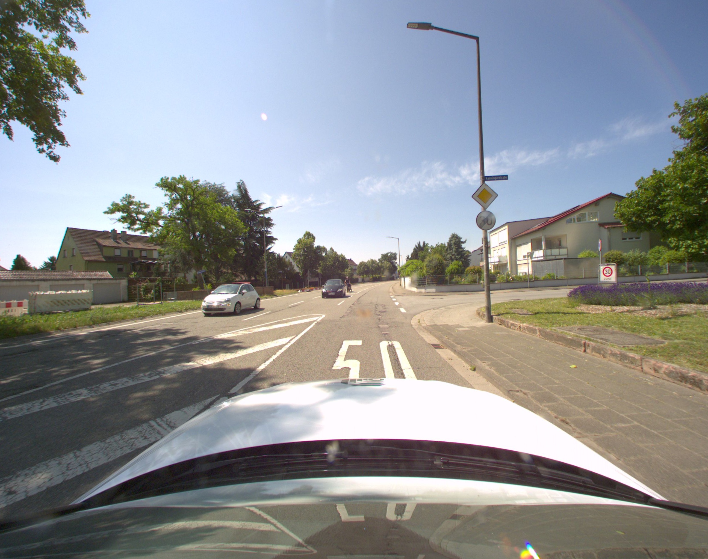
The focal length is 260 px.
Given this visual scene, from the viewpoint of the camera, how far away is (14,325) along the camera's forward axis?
28.1ft

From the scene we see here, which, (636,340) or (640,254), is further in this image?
(640,254)

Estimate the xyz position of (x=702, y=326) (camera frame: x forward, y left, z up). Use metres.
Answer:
(5.01, -6.51, -0.90)

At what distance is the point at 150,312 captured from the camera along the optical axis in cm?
1270

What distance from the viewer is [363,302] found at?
55.7ft

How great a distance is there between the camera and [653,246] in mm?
30966

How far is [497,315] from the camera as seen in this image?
801 centimetres

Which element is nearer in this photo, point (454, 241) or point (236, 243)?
point (236, 243)

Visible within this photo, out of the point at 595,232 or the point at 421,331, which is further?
the point at 595,232

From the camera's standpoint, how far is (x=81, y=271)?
41.3 m

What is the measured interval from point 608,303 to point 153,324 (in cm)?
1544

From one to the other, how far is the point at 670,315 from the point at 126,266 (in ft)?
203

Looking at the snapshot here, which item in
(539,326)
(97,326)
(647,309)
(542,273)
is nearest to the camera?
(539,326)

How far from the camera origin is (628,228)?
1072cm

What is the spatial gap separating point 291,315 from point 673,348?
1082cm

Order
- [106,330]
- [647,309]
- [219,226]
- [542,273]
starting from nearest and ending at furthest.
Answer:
[647,309] < [106,330] < [542,273] < [219,226]

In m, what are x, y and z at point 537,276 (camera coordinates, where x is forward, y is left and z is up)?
(23.47, -15.79, 0.11)

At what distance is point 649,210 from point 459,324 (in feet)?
30.4

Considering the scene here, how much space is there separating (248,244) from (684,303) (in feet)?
147

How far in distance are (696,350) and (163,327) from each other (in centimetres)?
1295

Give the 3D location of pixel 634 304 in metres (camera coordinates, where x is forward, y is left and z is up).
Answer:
(7.37, -7.66, -0.72)

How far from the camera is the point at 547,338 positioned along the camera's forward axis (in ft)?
18.3

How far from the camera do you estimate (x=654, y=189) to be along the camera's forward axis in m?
9.91
